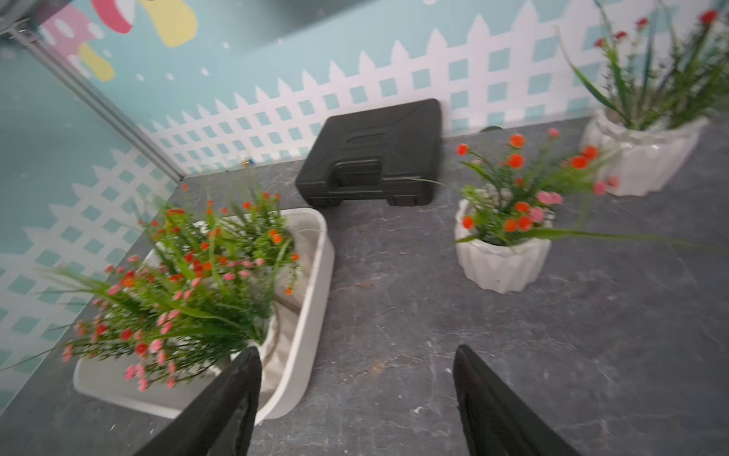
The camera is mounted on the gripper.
### Does the end effector have to travel left to line up with the white ribbed pot at (651, 152)?
no

### Does the end effector have to travel left to line up with the potted gypsophila at (659, 103)?
no

### To line the tool tip up with the white ribbed pot at (651, 152), do you move up or down in the image?
up

### you need to point at the potted gypsophila at (659, 103) - up or down in your camera picture?
up

